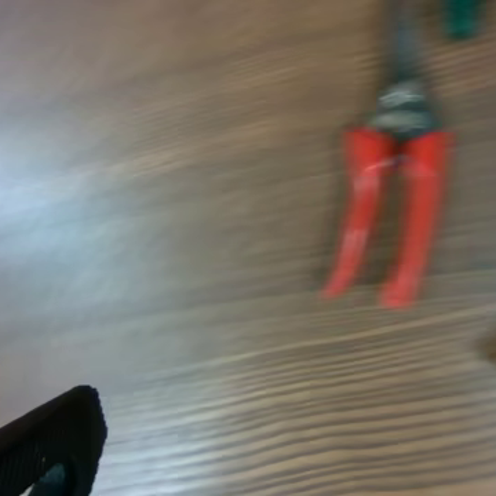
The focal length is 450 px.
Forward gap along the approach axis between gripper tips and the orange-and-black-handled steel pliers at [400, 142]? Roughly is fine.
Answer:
17 cm along the approach axis.
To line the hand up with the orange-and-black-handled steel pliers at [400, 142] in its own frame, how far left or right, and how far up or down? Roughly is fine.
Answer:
Shift 5 cm right and 2 cm up.
